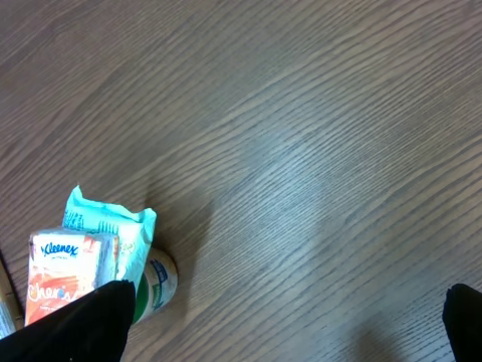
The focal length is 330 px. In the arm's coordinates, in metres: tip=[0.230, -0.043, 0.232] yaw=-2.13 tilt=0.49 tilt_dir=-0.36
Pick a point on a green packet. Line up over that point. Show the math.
Green packet: pixel (93, 216)
Spot straight below the gripper: (317, 226)
Gap right in the image ≈ -0.170 m
Gap up in the image ≈ 0.014 m
Image right, in the arm's axes = (cos(yaw), sin(yaw)) = (cos(-2.13), sin(-2.13)) = (-0.531, -0.848)
Image up, in the arm's axes = (-sin(yaw), cos(yaw)) = (0.848, -0.531)
Move = gap right × image right + gap up × image up = -0.170 × (-0.531, -0.848) + 0.014 × (0.848, -0.531) = (0.102, 0.137) m
Goal = tip + move = (0.230, -0.043) + (0.102, 0.137) = (0.332, 0.094) m
Length of the move = √(0.102² + 0.137²) = 0.171 m
Lined up already (within 0.02 m)? 0.171 ≥ 0.02, so no
